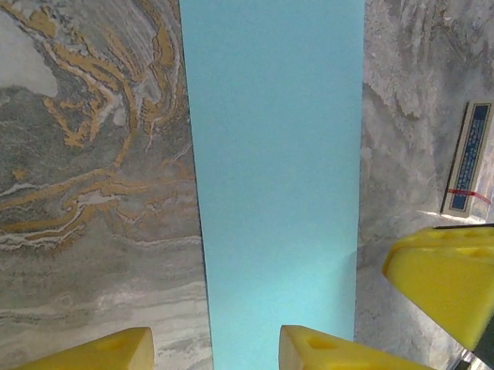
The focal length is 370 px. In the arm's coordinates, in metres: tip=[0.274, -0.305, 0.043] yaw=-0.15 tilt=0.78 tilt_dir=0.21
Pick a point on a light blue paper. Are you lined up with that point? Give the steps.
Light blue paper: at (274, 50)
Going straight down, the gripper lands at: (152, 308)
Offset right in the picture ≈ 0.051 m
Offset up in the picture ≈ 0.082 m
Picture right, in the arm's axes = (cos(yaw), sin(yaw)) = (cos(-0.15), sin(-0.15)) = (0.989, -0.149)
Picture up, in the arm's axes = (-sin(yaw), cos(yaw)) = (0.149, 0.989)
Move = offset right × picture right + offset up × picture up = 0.051 × (0.989, -0.149) + 0.082 × (0.149, 0.989) = (0.063, 0.073) m
Target = tip + move = (0.274, -0.305) + (0.063, 0.073) = (0.337, -0.232) m
Distance to move = √(0.063² + 0.073²) = 0.096 m
Lined up (within 0.02 m)? 0.096 ≥ 0.02, so no
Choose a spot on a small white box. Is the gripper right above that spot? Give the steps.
Small white box: at (481, 146)
Going straight down, the gripper lands at: (152, 308)
Offset right in the picture ≈ 0.270 m
Offset up in the picture ≈ 0.045 m
Picture right, in the arm's axes = (cos(yaw), sin(yaw)) = (cos(-0.15), sin(-0.15)) = (0.989, -0.149)
Picture up, in the arm's axes = (-sin(yaw), cos(yaw)) = (0.149, 0.989)
Move = offset right × picture right + offset up × picture up = 0.270 × (0.989, -0.149) + 0.045 × (0.149, 0.989) = (0.274, 0.004) m
Target = tip + move = (0.274, -0.305) + (0.274, 0.004) = (0.548, -0.301) m
Distance to move = √(0.274² + 0.004²) = 0.274 m
Lined up (within 0.02 m)? 0.274 ≥ 0.02, so no
